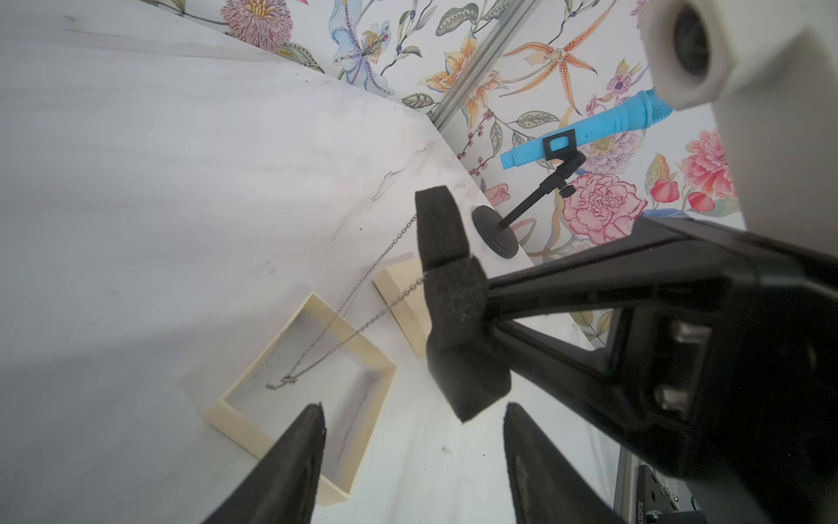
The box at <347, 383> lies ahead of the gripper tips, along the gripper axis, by 3.8 inches.
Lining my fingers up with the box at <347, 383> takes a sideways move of 2.0 inches left.
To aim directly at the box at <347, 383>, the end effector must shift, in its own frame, down.
